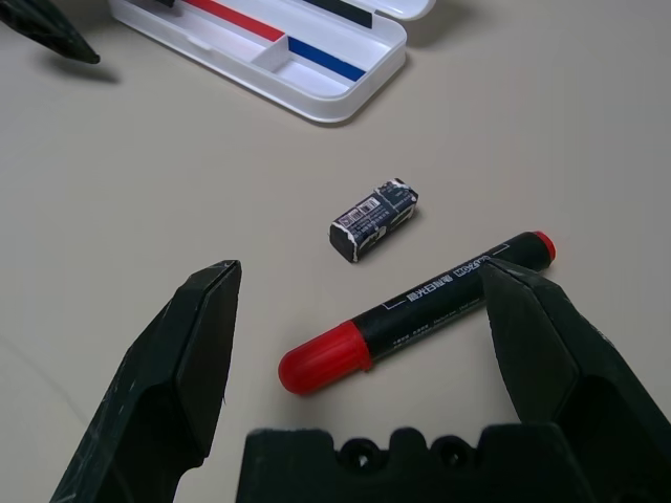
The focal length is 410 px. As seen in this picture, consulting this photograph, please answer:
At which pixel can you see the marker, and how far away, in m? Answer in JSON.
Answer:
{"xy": [418, 311], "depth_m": 0.153}

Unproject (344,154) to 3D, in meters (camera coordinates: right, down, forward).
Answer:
(0.008, -0.050, 0.214)

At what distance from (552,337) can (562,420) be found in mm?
16

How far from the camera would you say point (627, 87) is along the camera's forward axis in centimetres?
24.0

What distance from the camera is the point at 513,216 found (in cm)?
19.3

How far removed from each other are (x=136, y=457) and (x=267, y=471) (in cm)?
2.6

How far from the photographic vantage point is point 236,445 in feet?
0.47

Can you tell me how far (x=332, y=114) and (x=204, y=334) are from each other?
0.17m

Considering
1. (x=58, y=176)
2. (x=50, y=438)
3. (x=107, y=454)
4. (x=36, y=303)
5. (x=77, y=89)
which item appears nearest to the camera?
(x=107, y=454)

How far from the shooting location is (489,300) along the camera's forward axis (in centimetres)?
11.4

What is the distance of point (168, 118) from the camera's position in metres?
0.22

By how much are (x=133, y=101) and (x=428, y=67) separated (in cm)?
17.4

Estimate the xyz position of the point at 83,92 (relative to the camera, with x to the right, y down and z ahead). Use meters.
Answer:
(-0.142, -0.092, 0.237)

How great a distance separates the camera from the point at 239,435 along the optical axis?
145 mm

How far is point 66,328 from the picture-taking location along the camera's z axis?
0.542 ft

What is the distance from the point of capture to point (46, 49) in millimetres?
259

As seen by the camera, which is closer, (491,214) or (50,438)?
(50,438)

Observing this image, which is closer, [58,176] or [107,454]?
[107,454]
